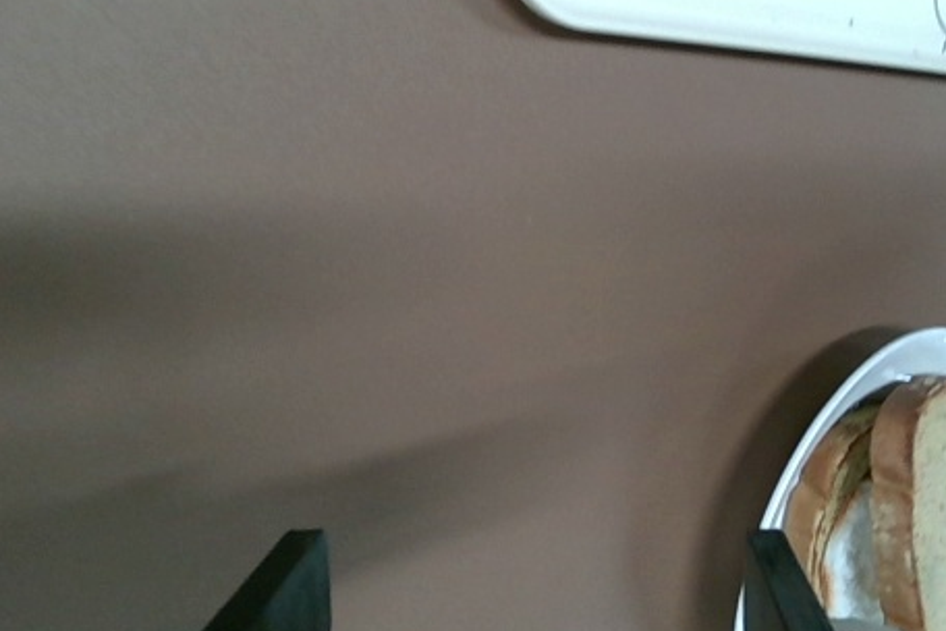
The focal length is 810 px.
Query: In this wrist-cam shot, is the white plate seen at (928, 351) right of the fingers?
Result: yes
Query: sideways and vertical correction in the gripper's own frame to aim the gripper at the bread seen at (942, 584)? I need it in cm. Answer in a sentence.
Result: Move the gripper 17 centimeters to the right and 10 centimeters down.
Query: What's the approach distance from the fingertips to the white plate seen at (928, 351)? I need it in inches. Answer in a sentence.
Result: Only counting the approach direction, the white plate seen at (928, 351) is forward of the fingertip plane by 8 inches.
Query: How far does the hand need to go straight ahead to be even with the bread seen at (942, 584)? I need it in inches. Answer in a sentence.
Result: The approach depth from the fingertips to the bread seen at (942, 584) is about 7 inches.
